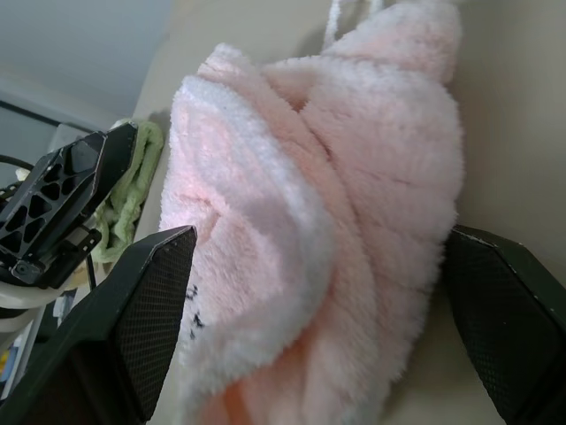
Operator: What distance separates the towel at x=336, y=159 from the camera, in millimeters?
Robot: 87 mm.
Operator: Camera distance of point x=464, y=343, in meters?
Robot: 0.078 m.
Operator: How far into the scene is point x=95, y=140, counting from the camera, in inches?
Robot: 6.6 in.
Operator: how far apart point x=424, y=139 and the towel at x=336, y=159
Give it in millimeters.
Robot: 21 mm.
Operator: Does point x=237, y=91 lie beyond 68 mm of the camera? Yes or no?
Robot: Yes.
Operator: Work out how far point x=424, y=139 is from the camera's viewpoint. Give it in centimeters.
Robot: 8.2 cm.
